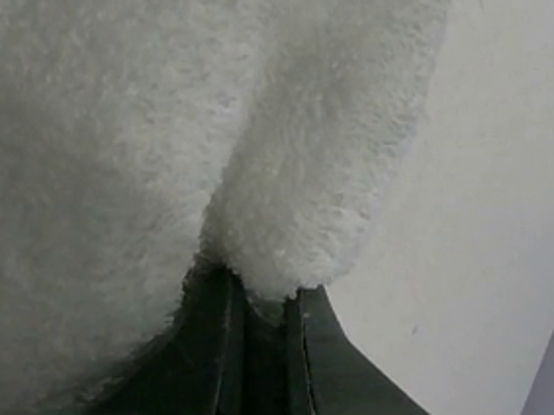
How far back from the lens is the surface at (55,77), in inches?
around 3.9 in
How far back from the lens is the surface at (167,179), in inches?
around 4.3 in
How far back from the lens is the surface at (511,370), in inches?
around 21.2 in
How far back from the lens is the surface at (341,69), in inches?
around 5.0 in
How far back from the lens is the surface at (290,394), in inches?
around 3.5 in
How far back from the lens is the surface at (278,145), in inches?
around 4.9 in
